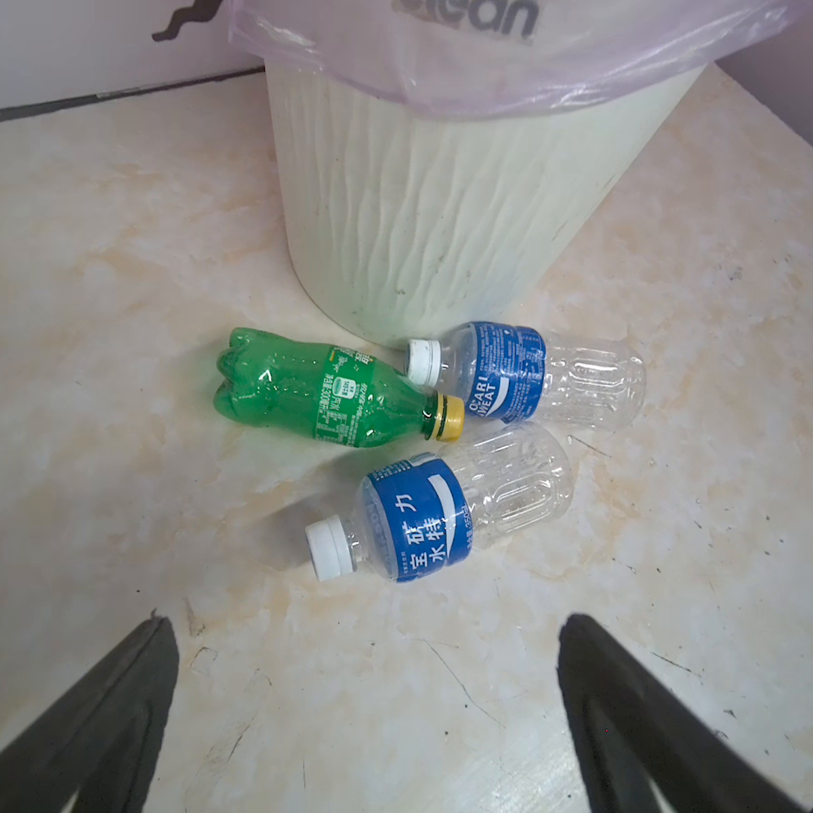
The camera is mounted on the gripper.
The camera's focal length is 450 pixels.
Question: Is a leftward move in the image the correct choice for getting from the green bottle at (321, 391) to the yellow cap at (452, 404)?
Answer: No

Question: If every pixel's x is replaced by image width minus x, does the green bottle at (321, 391) then sit to the left or right of the yellow cap at (452, 404)?
Answer: Right

